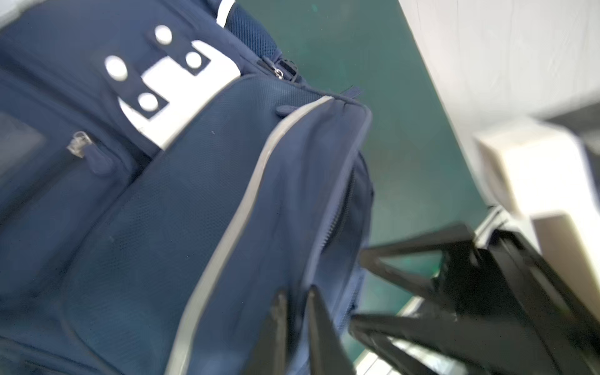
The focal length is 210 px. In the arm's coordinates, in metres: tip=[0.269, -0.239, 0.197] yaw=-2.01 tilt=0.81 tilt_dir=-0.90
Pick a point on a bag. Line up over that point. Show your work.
Bag: at (186, 199)
Spot straight below the gripper: (295, 303)
Offset right in the picture ≈ -0.051 m
Offset up in the picture ≈ 0.053 m
Picture right, in the arm's axes = (cos(yaw), sin(yaw)) = (cos(-2.01), sin(-2.01)) = (-0.425, -0.905)
Picture up, in the arm's axes = (-sin(yaw), cos(yaw)) = (0.905, -0.425)
Move = offset right × picture right + offset up × picture up = -0.051 × (-0.425, -0.905) + 0.053 × (0.905, -0.425) = (0.070, 0.024) m
Target = tip + move = (0.269, -0.239) + (0.070, 0.024) = (0.339, -0.215) m
Length of the move = √(0.070² + 0.024²) = 0.074 m
Lined up before moving (within 0.02 m)? 0.074 ≥ 0.02, so no
